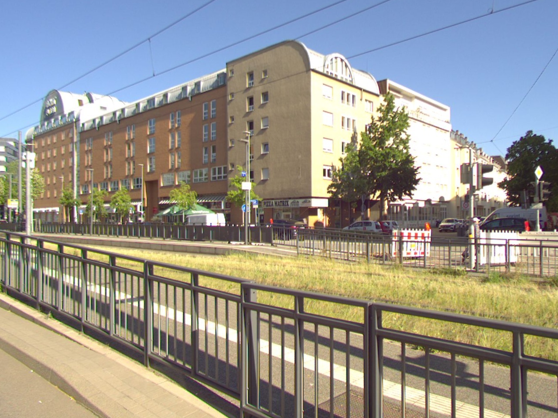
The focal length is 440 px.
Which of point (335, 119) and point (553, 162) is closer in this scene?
point (335, 119)

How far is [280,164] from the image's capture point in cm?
4579

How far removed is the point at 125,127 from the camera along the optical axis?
7079 cm

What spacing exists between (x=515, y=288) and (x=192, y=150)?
173 ft

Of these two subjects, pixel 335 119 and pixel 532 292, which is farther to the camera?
pixel 335 119

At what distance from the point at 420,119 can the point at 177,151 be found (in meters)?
34.8

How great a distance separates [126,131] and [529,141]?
2292 inches

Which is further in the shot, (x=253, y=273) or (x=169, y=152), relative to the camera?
(x=169, y=152)

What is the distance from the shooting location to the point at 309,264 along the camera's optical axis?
13.5 meters

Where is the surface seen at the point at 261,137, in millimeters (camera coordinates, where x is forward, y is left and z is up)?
(47756, 1876, 7597)

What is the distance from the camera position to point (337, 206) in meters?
51.9

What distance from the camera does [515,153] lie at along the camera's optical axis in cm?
5208

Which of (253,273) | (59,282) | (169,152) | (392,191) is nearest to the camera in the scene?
(59,282)

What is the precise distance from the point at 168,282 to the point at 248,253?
626 cm

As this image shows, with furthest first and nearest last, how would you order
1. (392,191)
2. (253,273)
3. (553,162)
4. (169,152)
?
(169,152), (553,162), (392,191), (253,273)

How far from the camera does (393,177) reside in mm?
42537

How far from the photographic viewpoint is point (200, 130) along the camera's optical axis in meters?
56.8

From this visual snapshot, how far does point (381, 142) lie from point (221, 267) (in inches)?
1289

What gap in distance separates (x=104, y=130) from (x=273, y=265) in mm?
70756

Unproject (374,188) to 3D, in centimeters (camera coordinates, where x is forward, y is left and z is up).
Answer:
(4302, -948, 198)

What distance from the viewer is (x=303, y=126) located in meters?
43.5

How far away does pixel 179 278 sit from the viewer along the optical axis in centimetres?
1113

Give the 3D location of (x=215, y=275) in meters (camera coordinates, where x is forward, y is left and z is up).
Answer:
(11.92, 1.73, -1.75)
